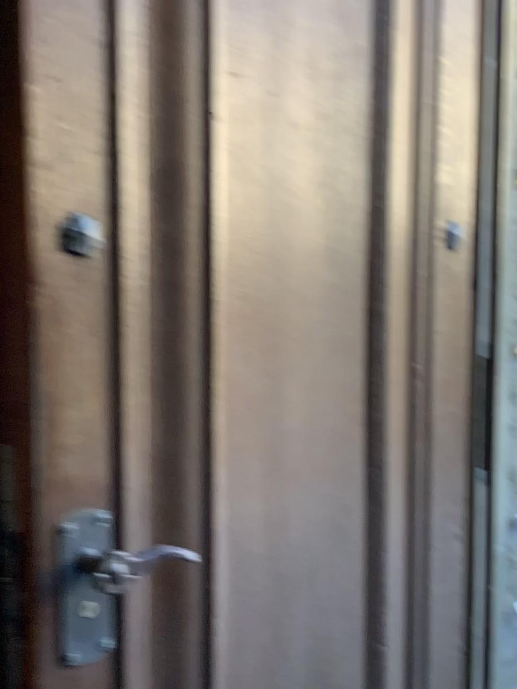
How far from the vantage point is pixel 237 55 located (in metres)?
1.45

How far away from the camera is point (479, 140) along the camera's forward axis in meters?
2.00

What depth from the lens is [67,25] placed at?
4.03 ft

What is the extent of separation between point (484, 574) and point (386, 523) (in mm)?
455

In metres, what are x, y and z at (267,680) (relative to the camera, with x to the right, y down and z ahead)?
(0.01, 0.59, 1.62)

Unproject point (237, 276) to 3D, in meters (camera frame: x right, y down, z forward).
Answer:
(-0.03, -0.11, 1.48)

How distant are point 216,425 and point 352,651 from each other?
634 millimetres

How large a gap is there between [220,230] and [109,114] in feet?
0.83

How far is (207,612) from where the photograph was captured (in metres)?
1.48

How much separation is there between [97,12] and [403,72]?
724 millimetres

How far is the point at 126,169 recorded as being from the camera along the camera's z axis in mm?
1319

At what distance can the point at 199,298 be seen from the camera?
1.41 meters

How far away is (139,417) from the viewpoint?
1370 mm

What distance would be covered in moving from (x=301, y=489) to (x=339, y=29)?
83 cm

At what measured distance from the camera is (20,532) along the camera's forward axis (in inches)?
49.8

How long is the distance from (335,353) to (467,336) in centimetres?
45

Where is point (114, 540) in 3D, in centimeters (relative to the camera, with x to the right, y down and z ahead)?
(-21, 29, 134)

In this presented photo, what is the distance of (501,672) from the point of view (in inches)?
108
